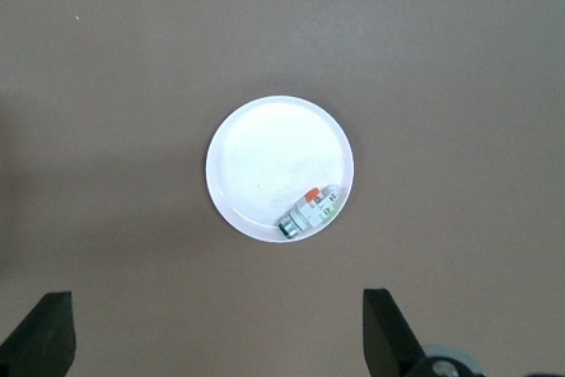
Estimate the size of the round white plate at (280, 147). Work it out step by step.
Physical size ≈ 18.3 cm
Opposite edges: (206, 169), (353, 169)
Apparent size = 353 - 206 = 147 px
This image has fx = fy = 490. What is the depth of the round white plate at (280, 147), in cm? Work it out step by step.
Depth = focal length × physical size / apparent size = 490 × 18.3 / 147 = 61.0 cm
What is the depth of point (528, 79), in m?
0.62
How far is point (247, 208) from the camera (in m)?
0.63
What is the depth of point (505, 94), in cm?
62.3
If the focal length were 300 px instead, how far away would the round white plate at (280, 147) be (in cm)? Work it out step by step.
Depth = focal length × physical size / apparent size = 300 × 18.3 / 147 = 37.3 cm
